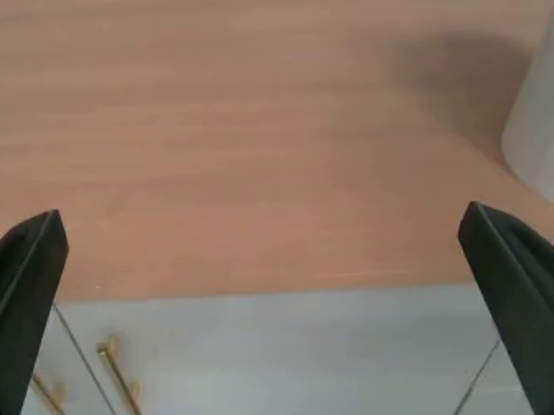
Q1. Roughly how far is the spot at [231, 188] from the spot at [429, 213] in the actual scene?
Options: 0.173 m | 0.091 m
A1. 0.173 m

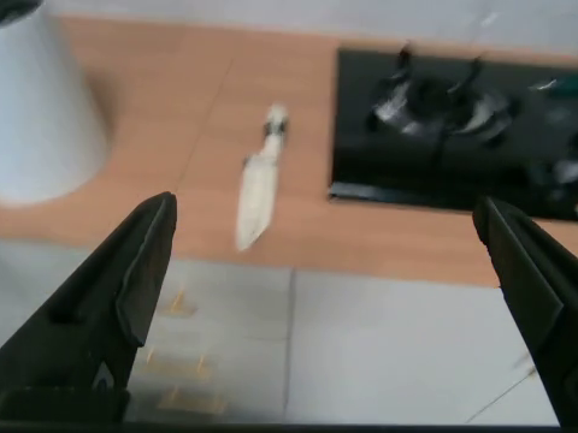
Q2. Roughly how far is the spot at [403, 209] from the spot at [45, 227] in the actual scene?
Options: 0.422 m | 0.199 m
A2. 0.422 m

